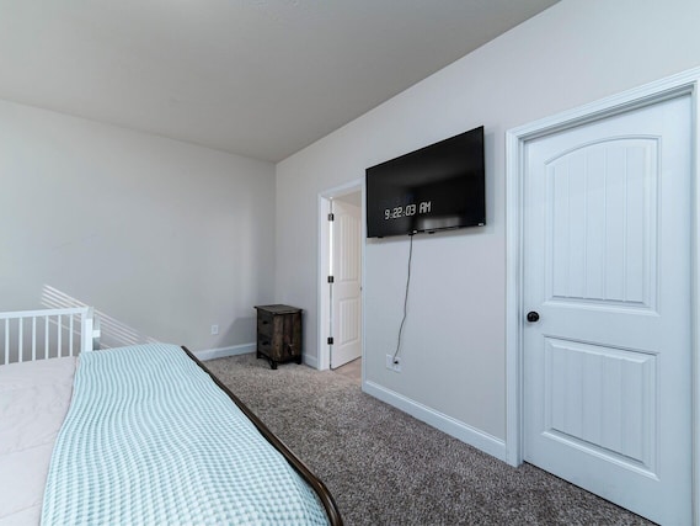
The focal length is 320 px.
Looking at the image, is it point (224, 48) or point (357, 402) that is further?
point (357, 402)

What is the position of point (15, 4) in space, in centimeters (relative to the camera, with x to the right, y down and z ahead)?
(-180, -139, 168)

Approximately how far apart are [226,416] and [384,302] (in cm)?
178

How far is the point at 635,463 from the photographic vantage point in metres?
1.52

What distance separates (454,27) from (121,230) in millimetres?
3467

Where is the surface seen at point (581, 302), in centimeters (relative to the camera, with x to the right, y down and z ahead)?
(123, 21, 170)

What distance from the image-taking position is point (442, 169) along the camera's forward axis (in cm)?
219

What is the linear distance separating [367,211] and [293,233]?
143 centimetres

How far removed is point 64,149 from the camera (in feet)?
9.74

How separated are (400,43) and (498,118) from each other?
0.78 meters

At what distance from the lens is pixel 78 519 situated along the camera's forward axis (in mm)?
683

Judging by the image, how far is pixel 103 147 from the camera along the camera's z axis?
10.4 ft

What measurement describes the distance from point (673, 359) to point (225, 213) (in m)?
4.03

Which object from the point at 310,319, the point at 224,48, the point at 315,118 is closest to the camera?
the point at 224,48

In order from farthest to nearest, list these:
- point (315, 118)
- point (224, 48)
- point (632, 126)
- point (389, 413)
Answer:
point (315, 118)
point (389, 413)
point (224, 48)
point (632, 126)

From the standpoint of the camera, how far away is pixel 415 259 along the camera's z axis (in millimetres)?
2490

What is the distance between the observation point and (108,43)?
1.97 m

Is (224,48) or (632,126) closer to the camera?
(632,126)

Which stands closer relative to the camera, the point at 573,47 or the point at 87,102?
the point at 573,47

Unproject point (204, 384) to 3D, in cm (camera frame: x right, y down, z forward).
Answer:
(-67, 56, 146)

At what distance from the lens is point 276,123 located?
3110 millimetres

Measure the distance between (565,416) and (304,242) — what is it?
113 inches

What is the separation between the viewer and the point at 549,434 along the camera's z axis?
181cm
